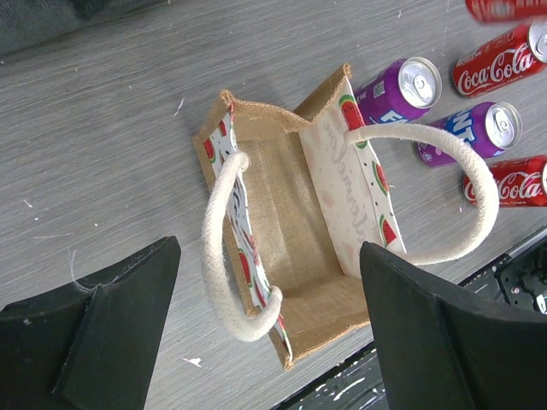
The red can at x=511, y=57: still ahead of the fingertips after they advance 20 cm in the direction they face?
=> Yes
How far sideways must you move the gripper to be aligned with the purple can at x=405, y=90? Reply in plain English.
=> My estimate is 13.6 cm to the right.
Sideways move to line up with the canvas bag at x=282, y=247, please. Reply in plain English.
=> 1.3 cm to the right to line up with the canvas bag.
Is the red can at x=511, y=57 leftward or rightward of the gripper? Reply in plain English.
=> Should be right.
What is the Euclidean distance from the gripper fingertips to the cream loop handle at x=439, y=138? Reply in plain English.
=> Approximately 12.1 cm.
What's the camera's distance to the canvas bag? Reply in plain English.
=> Depth: 41.0 cm.
tcp to the purple can at x=405, y=90 along the approach axis, how far
Reply in plain English.
=> The purple can at x=405, y=90: 22.5 cm.
